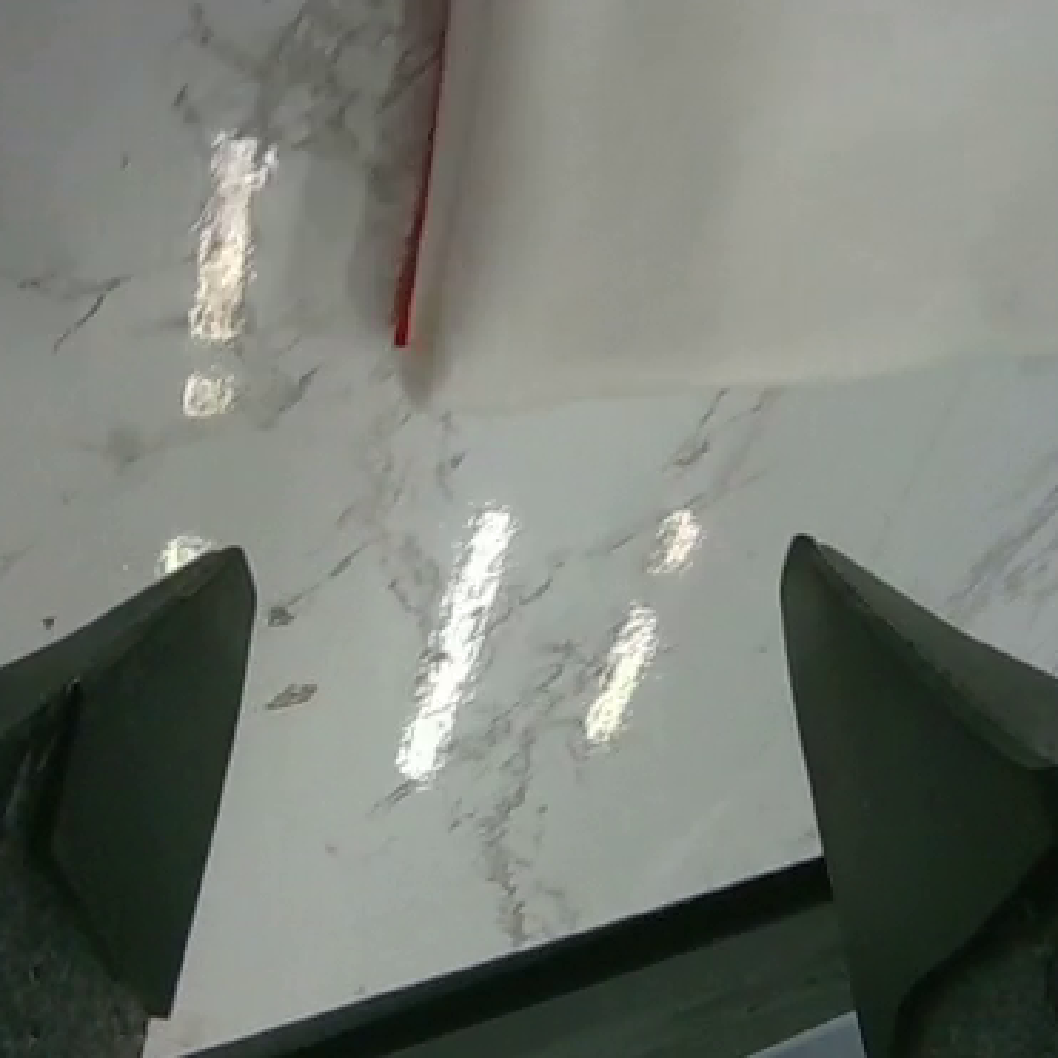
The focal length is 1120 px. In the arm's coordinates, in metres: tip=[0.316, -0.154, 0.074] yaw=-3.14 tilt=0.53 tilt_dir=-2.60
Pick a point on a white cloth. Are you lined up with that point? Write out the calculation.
White cloth: at (871, 55)
Going straight down, the gripper lands at: (348, 346)
Gap right in the image ≈ 0.093 m
Gap up in the image ≈ 0.043 m
Image right, in the arm's axes = (cos(yaw), sin(yaw)) = (cos(-3.14), sin(-3.14)) = (-1.000, -0.002)
Image up, in the arm's axes = (-sin(yaw), cos(yaw)) = (0.002, -1.000)
Move = gap right × image right + gap up × image up = 0.093 × (-1.000, -0.002) + 0.043 × (0.002, -1.000) = (-0.093, -0.043) m
New position = tip + move = (0.316, -0.154) + (-0.093, -0.043) = (0.223, -0.197) m
Distance to move = √((-0.093)² + (-0.043)²) = 0.102 m
Lined up (within 0.02 m)? 0.102 ≥ 0.02, so no
